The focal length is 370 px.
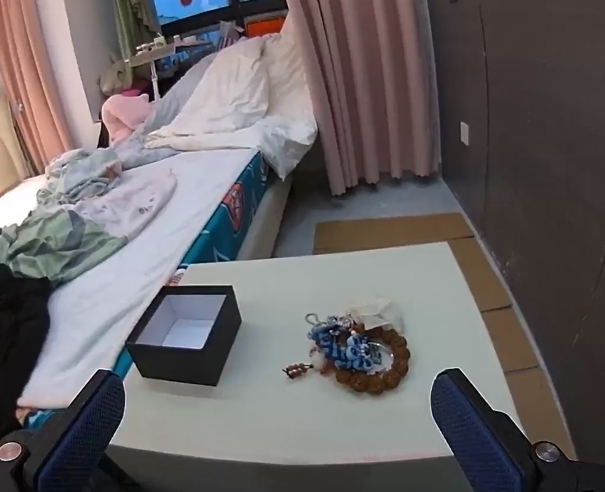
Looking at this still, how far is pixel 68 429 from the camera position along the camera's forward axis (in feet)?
0.225

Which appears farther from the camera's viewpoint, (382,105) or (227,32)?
(227,32)

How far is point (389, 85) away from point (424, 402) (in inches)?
65.52

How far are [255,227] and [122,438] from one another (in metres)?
0.879

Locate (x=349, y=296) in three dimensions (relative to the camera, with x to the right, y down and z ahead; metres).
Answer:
(0.065, 0.070, 0.501)

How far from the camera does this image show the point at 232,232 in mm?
929

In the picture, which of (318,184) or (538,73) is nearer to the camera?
(538,73)

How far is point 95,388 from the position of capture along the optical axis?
8.5cm

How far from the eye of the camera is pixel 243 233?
1.077 meters

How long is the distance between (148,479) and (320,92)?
161.5 centimetres

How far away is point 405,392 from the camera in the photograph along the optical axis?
0.345 meters

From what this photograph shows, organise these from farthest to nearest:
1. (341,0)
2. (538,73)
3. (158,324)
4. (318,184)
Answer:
(318,184) > (341,0) > (538,73) > (158,324)

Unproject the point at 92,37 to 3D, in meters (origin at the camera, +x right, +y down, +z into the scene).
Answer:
(-1.398, -1.462, 1.914)

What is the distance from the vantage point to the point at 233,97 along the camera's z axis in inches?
67.34

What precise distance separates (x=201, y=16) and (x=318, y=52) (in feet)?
5.189

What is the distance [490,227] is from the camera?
4.115ft

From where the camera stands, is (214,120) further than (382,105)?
No

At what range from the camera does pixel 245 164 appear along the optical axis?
1.168 meters

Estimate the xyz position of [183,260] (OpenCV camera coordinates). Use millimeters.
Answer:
(-225, 26, 672)

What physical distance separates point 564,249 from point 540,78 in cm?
42.7

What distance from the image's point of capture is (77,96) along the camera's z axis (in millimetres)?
1922

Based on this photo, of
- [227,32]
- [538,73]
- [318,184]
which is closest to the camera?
[538,73]

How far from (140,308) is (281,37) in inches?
75.42
